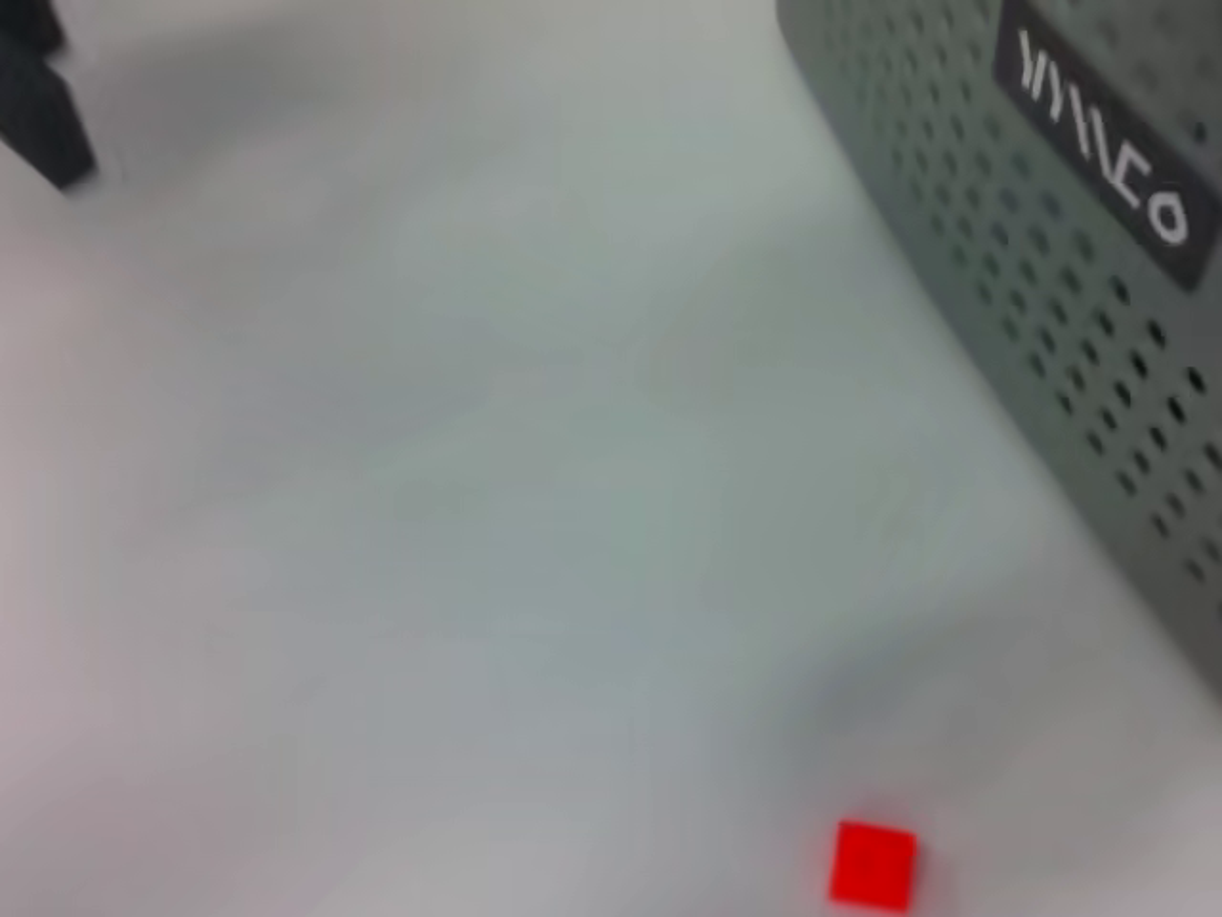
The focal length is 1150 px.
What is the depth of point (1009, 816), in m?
0.249
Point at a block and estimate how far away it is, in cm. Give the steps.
Pixel: (873, 862)
Edges: (832, 862), (921, 873)
Apparent size = sqrt((921 - 832)^2 + (873 - 862)^2) = 90 px
Real size ≈ 1.9 cm
Distance = focal length * real size / apparent size = 1150 * 1.9 / 90 = 24.3 cm
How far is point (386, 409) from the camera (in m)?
0.315
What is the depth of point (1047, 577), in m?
0.269
